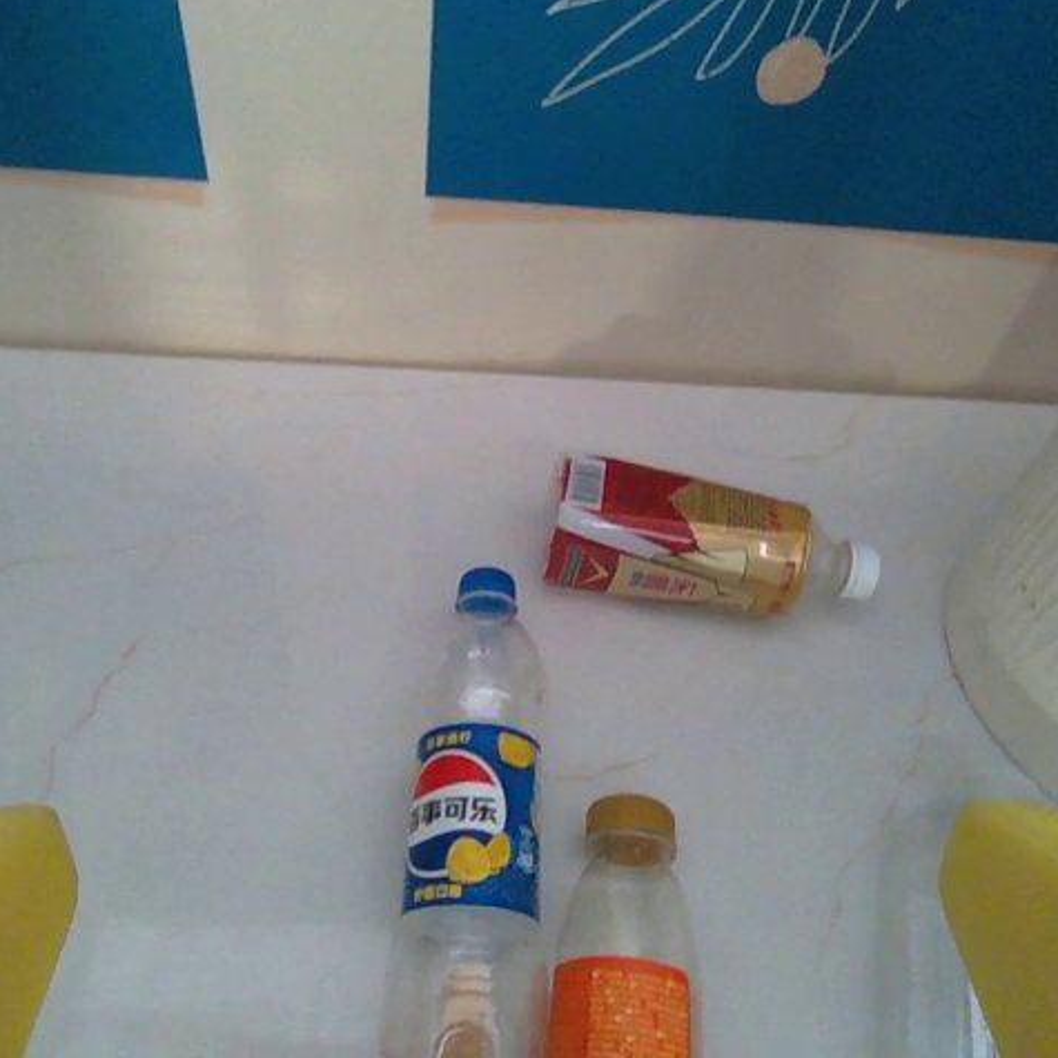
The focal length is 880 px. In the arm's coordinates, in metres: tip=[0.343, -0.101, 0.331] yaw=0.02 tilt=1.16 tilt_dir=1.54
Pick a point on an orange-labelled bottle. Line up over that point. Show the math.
Orange-labelled bottle: pixel (620, 970)
Spot straight below the gripper: below the picture
Gap right in the picture ≈ 0.073 m
Gap up in the picture ≈ 0.051 m
Picture right, in the arm's axes = (cos(yaw), sin(yaw)) = (cos(0.02), sin(0.02)) = (1.000, 0.020)
Picture up, in the arm's axes = (-sin(yaw), cos(yaw)) = (-0.020, 1.000)
Move = gap right * picture right + gap up * picture up = 0.073 * (1.000, 0.020) + 0.051 * (-0.020, 1.000) = (0.072, 0.052) m
New position = tip + move = (0.343, -0.101) + (0.072, 0.052) = (0.415, -0.049) m
Length of the move = sqrt(0.072^2 + 0.052^2) = 0.089 m
Already lined up (within 0.02 m)? 0.089 >= 0.02, so no
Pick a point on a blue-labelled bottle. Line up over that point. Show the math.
Blue-labelled bottle: pixel (477, 814)
Spot straight below the gripper: below the picture
Gap right in the picture ≈ 0.018 m
Gap up in the picture ≈ 0.107 m
Picture right, in the arm's axes = (cos(yaw), sin(yaw)) = (cos(0.02), sin(0.02)) = (1.000, 0.020)
Picture up, in the arm's axes = (-sin(yaw), cos(yaw)) = (-0.020, 1.000)
Move = gap right * picture right + gap up * picture up = 0.018 * (1.000, 0.020) + 0.107 * (-0.020, 1.000) = (0.016, 0.107) m
New position = tip + move = (0.343, -0.101) + (0.016, 0.107) = (0.359, 0.006) m
Length of the move = sqrt(0.016^2 + 0.107^2) = 0.108 m
Already lined up (within 0.02 m)? 0.108 >= 0.02, so no
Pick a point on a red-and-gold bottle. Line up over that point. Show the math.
Red-and-gold bottle: pixel (680, 540)
Spot straight below the gripper: below the picture
Gap right in the picture ≈ 0.121 m
Gap up in the picture ≈ 0.253 m
Picture right, in the arm's axes = (cos(yaw), sin(yaw)) = (cos(0.02), sin(0.02)) = (1.000, 0.020)
Picture up, in the arm's axes = (-sin(yaw), cos(yaw)) = (-0.020, 1.000)
Move = gap right * picture right + gap up * picture up = 0.121 * (1.000, 0.020) + 0.253 * (-0.020, 1.000) = (0.116, 0.255) m
New position = tip + move = (0.343, -0.101) + (0.116, 0.255) = (0.459, 0.154) m
Length of the move = sqrt(0.116^2 + 0.255^2) = 0.280 m
Already lined up (within 0.02 m)? 0.280 >= 0.02, so no
